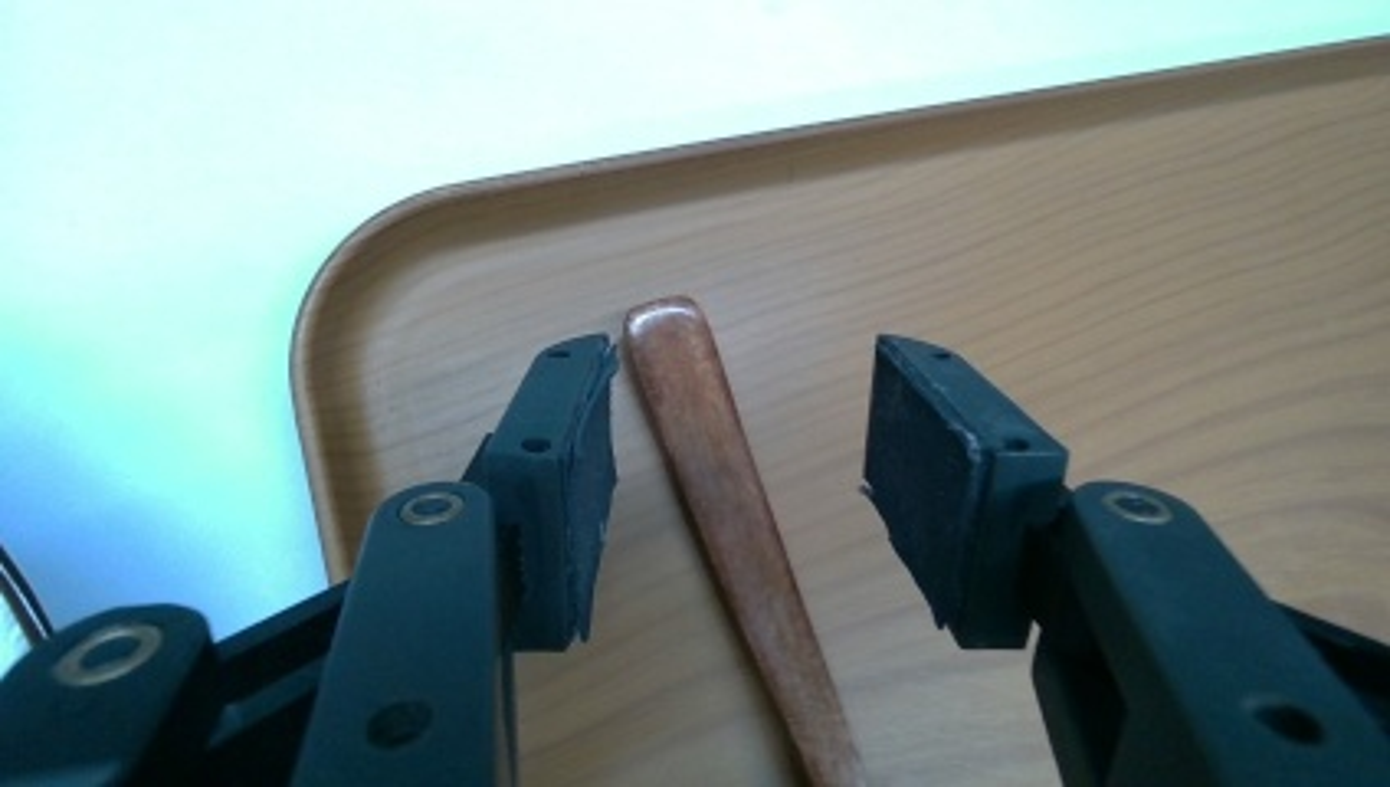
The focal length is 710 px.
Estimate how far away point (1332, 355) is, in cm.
18.4
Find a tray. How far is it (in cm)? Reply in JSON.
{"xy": [1122, 234], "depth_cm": 18.1}
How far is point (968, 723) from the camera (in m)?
0.132
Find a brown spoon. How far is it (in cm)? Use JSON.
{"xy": [673, 352], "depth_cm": 13.7}
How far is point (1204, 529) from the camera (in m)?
0.070
